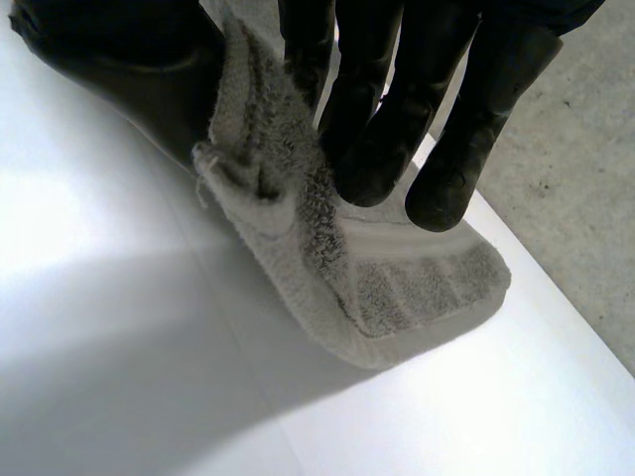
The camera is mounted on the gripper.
I'd like the distance from the camera to the surface at (562, 451). (in centimetres) No need to be exact. 28 cm
need distance the surface at (486, 406) to the surface at (42, 238)
(in centimetres) No need to be exact. 26 cm
Along the viewing direction, how far away is the surface at (561, 321) in centimetres? No need to be exact. 48 cm
How far off is the surface at (42, 238) from whoever took this picture in centimetres? No need to be exact. 15 cm
Determine the additional camera distance of the surface at (624, 319) over the surface at (75, 434). (in centimetres) No need to be exact. 40 cm
Which of the surface at (486, 406) and the surface at (221, 438) is the camera farther from? The surface at (486, 406)
